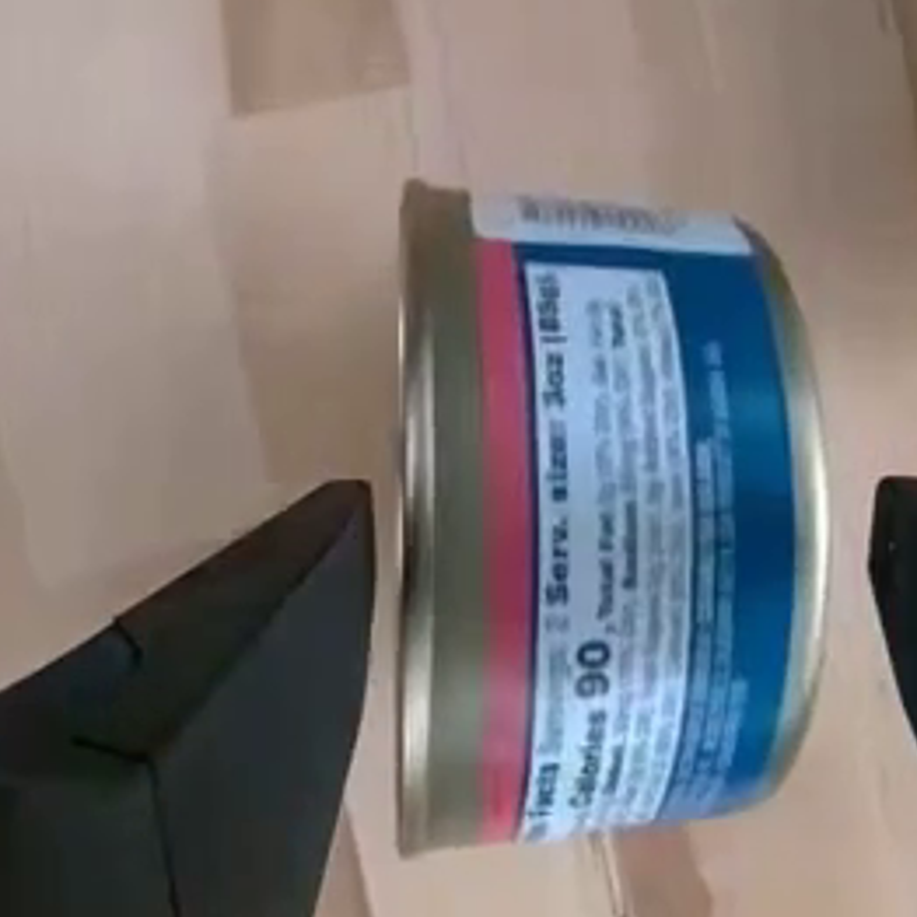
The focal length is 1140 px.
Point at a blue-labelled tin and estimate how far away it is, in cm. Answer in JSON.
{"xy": [610, 512], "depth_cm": 11.2}
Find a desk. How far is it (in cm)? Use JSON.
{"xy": [22, 120], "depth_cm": 19.0}
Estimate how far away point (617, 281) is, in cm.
12.2
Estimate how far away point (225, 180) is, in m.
0.191
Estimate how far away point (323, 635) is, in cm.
8.6
